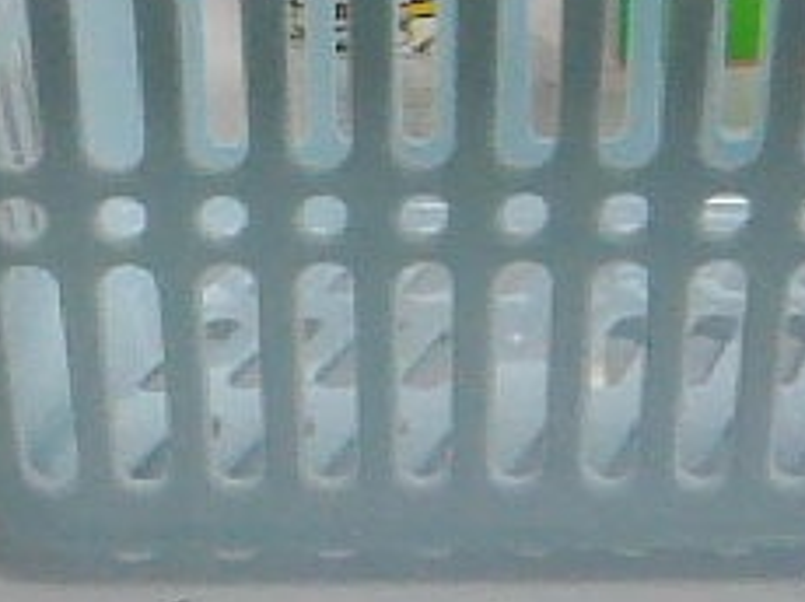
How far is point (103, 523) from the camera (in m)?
0.358
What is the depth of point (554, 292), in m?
0.333
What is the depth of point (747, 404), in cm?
34.4
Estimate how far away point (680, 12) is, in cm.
30.6
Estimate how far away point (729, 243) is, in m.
0.327
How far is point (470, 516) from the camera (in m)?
0.358
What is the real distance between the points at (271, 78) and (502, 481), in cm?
10.1
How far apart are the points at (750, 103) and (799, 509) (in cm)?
9.5
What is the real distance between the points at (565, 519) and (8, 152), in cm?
13.6
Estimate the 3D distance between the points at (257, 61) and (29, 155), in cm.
4.7
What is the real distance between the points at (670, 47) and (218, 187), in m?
0.087
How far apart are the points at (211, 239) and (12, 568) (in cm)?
10.0
